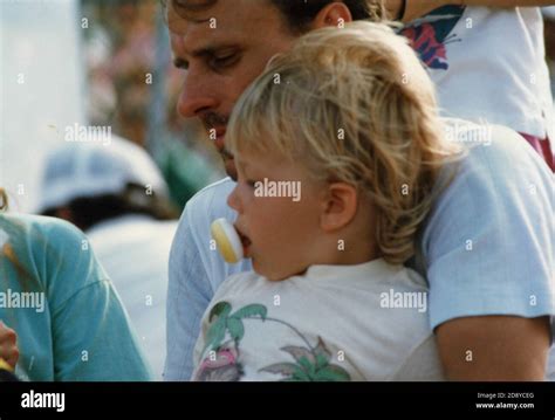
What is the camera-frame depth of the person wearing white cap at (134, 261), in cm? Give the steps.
Edge pixels: (42, 166), (164, 346)
True size across the view: about 27.9 cm
Size in pixels = sqrt((164 - 42)^2 + (346 - 166)^2) = 217 px
Focal length: about 2190 px
Depth = focal length * true size / size in pixels = 2190 * 27.9 / 217 = 281.6 cm
